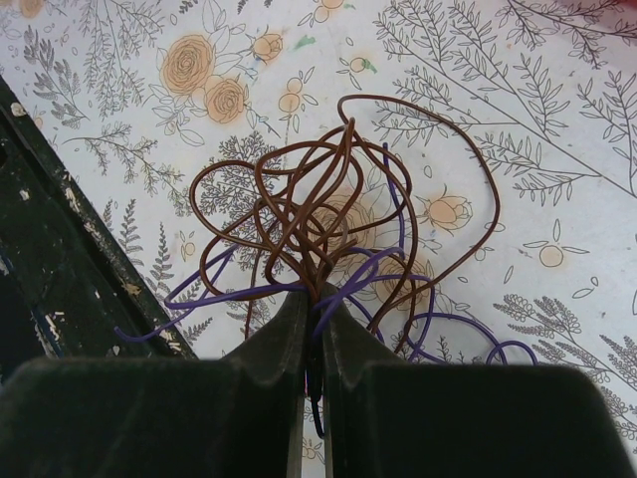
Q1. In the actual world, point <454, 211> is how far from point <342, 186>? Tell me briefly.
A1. Around 5.6 centimeters.

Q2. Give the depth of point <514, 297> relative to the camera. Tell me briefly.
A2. 16.9 centimeters, roughly.

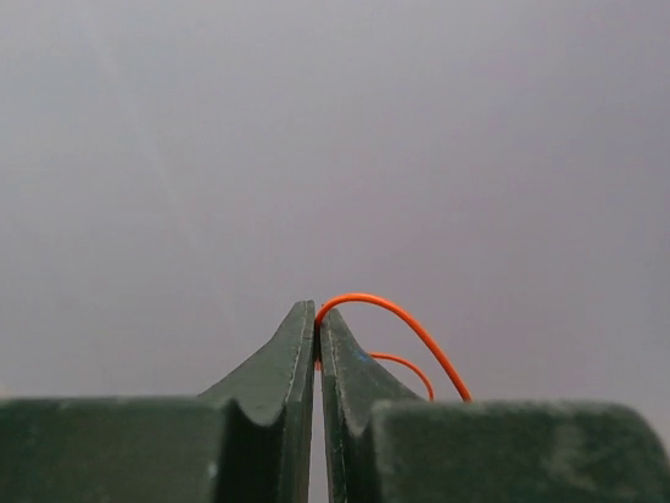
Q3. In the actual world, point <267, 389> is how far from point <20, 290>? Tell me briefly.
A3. Around 56.9 centimeters.

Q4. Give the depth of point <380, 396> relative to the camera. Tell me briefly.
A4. 8.0 centimeters, roughly.

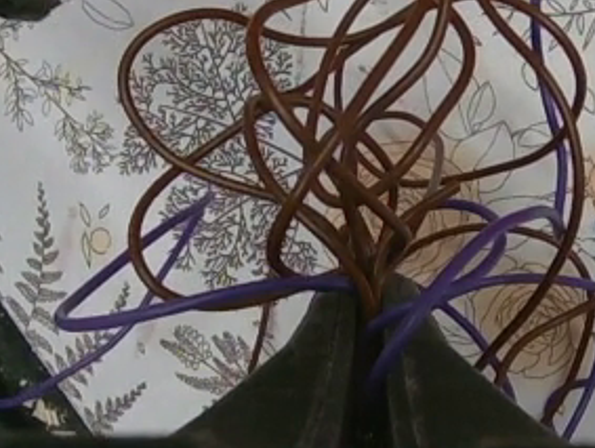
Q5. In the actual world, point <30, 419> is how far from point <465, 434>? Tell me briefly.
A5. Around 20.7 centimeters.

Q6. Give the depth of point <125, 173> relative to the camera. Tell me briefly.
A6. 24.3 centimeters, roughly.

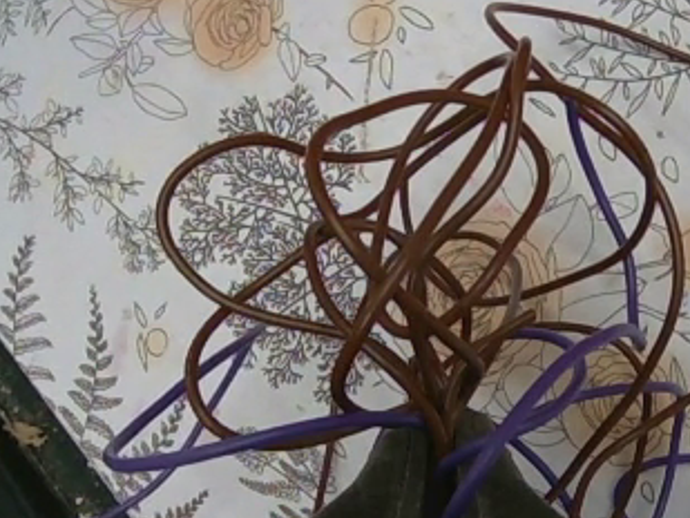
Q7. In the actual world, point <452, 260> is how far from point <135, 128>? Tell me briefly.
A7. Around 10.5 centimeters.

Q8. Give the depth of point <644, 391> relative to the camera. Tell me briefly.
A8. 18.4 centimeters, roughly.

